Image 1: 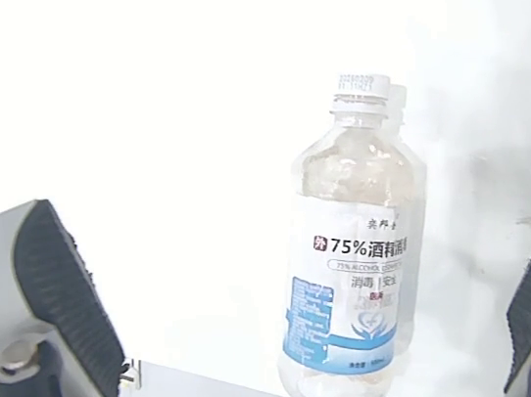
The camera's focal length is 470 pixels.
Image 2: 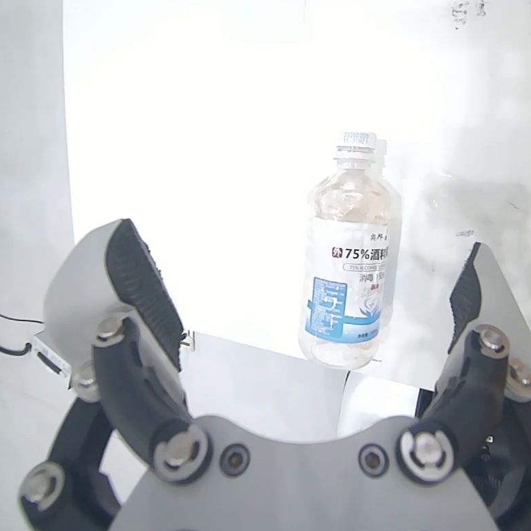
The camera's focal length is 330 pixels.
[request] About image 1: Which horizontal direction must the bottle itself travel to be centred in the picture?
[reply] left
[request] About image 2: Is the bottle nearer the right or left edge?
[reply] right
